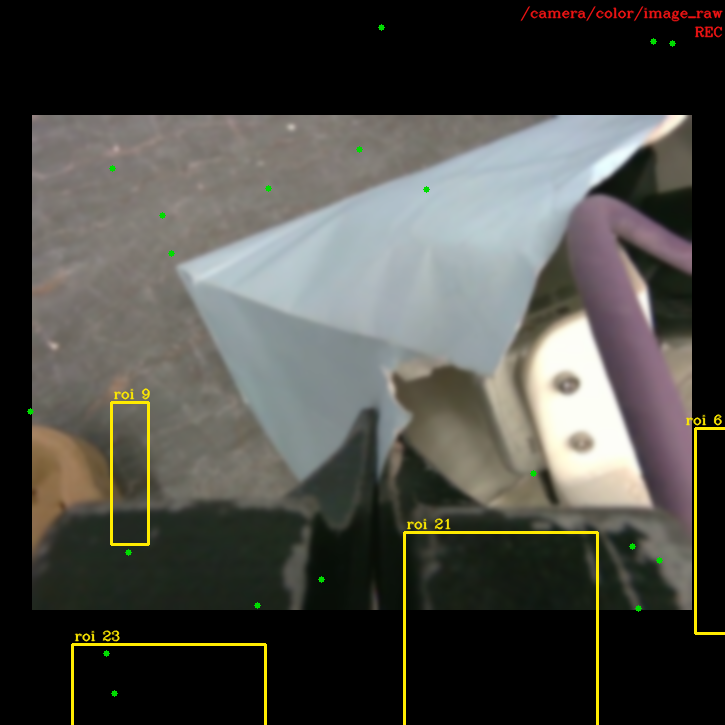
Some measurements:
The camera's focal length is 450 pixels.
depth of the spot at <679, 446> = 65 millimetres
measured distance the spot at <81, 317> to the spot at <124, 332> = 34 millimetres
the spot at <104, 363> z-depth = 342 millimetres
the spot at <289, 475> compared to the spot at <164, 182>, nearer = the spot at <289, 475>
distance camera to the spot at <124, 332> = 352 millimetres
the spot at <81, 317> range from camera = 350 millimetres
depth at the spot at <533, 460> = 120 millimetres
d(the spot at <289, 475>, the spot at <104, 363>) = 162 millimetres
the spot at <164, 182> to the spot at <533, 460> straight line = 400 millimetres
